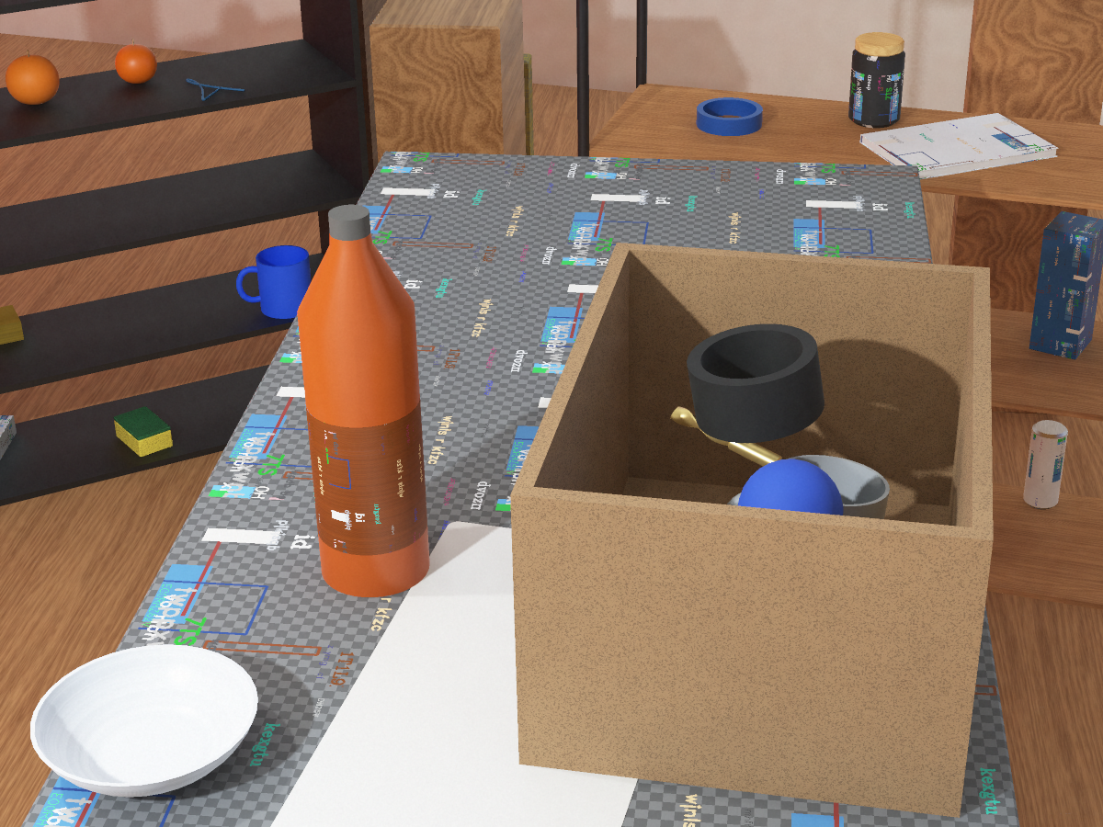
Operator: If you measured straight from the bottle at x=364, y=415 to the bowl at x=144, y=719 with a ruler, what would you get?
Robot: I'd say 27 cm.
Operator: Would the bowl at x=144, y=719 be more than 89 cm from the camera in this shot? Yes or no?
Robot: yes
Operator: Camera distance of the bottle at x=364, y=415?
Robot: It's 137 cm away.
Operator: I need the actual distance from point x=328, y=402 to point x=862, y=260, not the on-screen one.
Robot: About 44 cm, straight-line.
